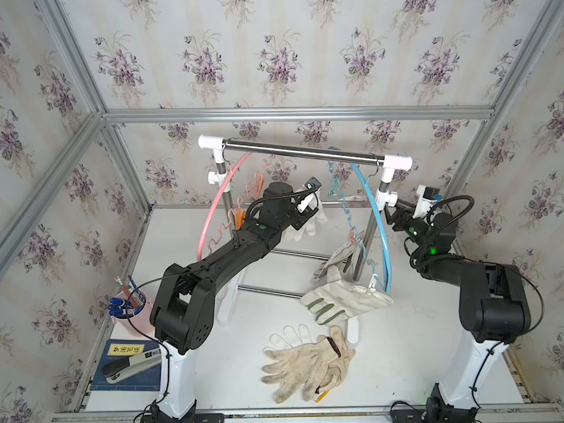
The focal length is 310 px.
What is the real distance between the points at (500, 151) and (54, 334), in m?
1.365
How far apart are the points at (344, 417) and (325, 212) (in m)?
0.559
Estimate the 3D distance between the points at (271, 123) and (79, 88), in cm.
55.1
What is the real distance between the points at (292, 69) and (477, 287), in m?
0.743
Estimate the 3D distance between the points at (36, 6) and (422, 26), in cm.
93.5
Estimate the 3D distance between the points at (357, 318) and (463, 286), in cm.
37.1
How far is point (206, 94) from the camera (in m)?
0.953
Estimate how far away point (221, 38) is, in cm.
83.7
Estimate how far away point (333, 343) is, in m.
0.864
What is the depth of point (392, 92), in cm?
95.7
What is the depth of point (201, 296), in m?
0.509
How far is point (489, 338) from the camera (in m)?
0.562
